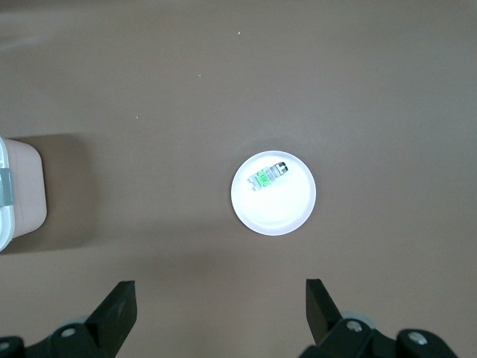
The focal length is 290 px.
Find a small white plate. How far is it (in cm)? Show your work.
Position in the image: (273, 210)
Opposite edges: (231, 193), (315, 193)
Size in pixels = 315 - 231 = 84 px
True size ≈ 18.4 cm
Distance = focal length · true size / size in pixels = 290 · 18.4 / 84 = 63.5 cm
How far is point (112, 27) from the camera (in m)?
0.634
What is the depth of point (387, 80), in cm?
63.8
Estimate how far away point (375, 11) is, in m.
0.634
